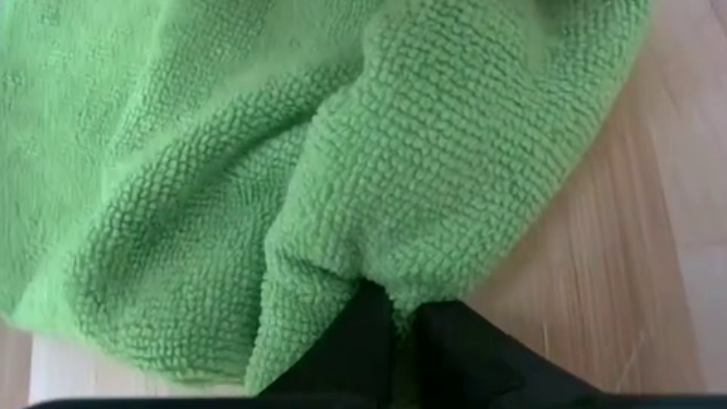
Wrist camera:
Comparing the point at <121, 57> with the point at <142, 322>, the nearer to the camera is the point at <142, 322>.
The distance of the point at <415, 119> from the point at <525, 373> is about 2.0 inches.
As far as I can tell, the point at <525, 373> is 2.5 inches from the camera.
